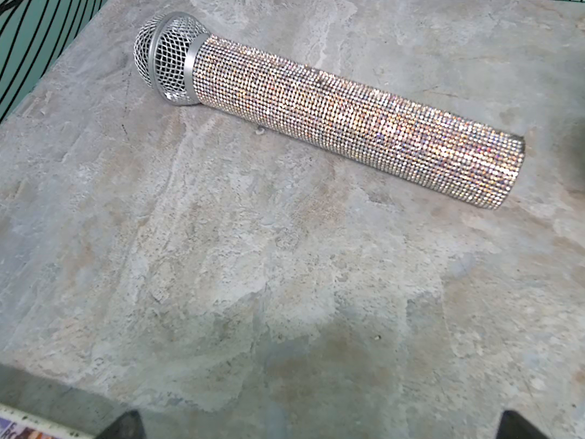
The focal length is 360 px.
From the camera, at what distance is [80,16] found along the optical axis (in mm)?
372

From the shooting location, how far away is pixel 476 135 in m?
0.176

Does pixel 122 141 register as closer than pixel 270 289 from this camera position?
No

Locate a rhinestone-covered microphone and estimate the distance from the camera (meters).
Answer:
(331,117), 0.197 meters

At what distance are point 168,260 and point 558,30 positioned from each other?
13.43 inches

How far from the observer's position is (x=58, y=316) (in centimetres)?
18.1

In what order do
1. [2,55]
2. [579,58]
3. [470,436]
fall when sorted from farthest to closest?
[2,55]
[579,58]
[470,436]

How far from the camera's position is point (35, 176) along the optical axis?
0.230 meters

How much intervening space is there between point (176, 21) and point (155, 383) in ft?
0.610

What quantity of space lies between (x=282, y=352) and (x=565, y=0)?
1.361 ft

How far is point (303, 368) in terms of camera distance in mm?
160

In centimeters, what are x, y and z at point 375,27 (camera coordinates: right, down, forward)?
(7.0, -14.8, 29.7)

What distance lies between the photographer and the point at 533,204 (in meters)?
0.196

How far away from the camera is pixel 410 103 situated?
0.618ft

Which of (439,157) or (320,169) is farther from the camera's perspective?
(320,169)

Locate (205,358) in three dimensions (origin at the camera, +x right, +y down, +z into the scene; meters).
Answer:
(-0.038, 0.058, 0.166)

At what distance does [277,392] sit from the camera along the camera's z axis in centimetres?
15.6

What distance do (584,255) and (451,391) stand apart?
103 millimetres
